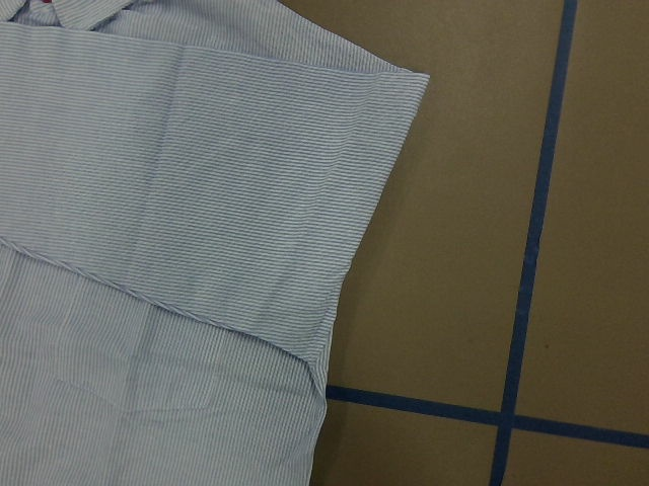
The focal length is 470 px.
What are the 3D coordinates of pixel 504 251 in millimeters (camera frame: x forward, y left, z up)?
(340, -130, -7)

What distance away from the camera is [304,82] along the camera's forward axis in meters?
0.341

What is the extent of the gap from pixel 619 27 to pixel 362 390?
1.083 feet

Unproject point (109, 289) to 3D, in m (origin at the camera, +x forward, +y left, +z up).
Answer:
(0.323, 0.149, -0.033)

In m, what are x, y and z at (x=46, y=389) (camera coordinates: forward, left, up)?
(0.328, 0.196, -0.104)

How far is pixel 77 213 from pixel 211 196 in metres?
0.093

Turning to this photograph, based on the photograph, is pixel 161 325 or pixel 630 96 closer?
pixel 161 325

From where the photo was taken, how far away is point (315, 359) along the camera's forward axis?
327mm

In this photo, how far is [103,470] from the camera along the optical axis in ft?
1.071

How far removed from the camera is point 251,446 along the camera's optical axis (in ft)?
1.080

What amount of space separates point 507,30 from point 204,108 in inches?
9.11

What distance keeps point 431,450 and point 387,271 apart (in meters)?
0.130

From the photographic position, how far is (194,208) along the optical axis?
0.335 meters

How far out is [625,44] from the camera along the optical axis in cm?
34.9

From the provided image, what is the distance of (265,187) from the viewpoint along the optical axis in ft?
1.106

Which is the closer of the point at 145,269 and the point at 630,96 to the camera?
the point at 145,269

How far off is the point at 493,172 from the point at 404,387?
0.553ft

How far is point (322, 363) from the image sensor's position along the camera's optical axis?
32.7 centimetres

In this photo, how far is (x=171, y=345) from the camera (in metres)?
0.324

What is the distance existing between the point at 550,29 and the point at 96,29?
0.337 meters
